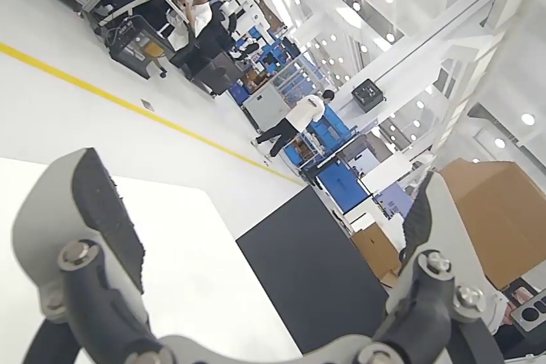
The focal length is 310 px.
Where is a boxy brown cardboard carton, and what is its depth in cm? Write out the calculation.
Position in the image: (513, 226)
Edges: (472, 162), (538, 263)
Apparent size = sqrt((538 - 472)^2 + (263 - 162)^2) = 121 px
Physical size ≈ 10.0 cm
Distance from the camera = focal length * physical size / apparent size = 310 * 10.0 / 121 = 25.6 cm
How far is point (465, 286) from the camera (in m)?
0.080
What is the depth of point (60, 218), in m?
0.079
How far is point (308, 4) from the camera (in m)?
7.029
